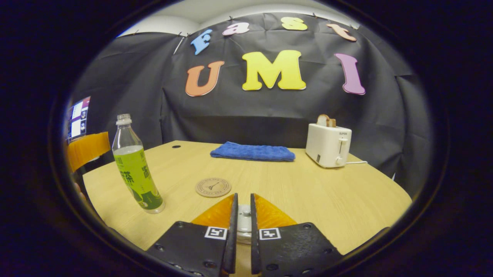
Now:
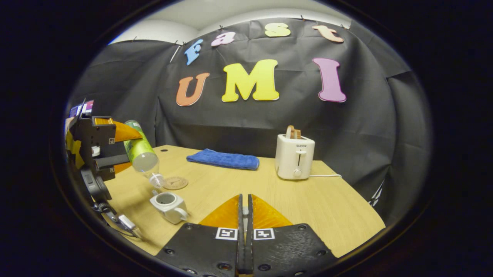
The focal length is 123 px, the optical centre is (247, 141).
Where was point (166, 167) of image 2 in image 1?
[190, 166]
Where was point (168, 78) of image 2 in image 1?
[174, 69]
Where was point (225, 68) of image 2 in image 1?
[243, 56]
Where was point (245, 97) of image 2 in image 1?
[269, 85]
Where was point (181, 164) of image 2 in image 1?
[206, 161]
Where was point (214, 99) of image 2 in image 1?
[232, 88]
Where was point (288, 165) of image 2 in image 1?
[331, 153]
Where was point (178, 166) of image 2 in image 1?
[205, 163]
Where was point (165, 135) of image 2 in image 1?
[173, 130]
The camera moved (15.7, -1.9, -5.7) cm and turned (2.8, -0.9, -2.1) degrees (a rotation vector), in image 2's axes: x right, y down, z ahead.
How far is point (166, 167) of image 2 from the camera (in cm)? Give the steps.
In image 1: (190, 166)
Lens distortion: too large to triangulate
Depth ≈ 45.7 cm
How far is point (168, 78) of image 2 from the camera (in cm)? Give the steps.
In image 1: (174, 69)
Lens distortion: too large to triangulate
Depth ≈ 86.0 cm
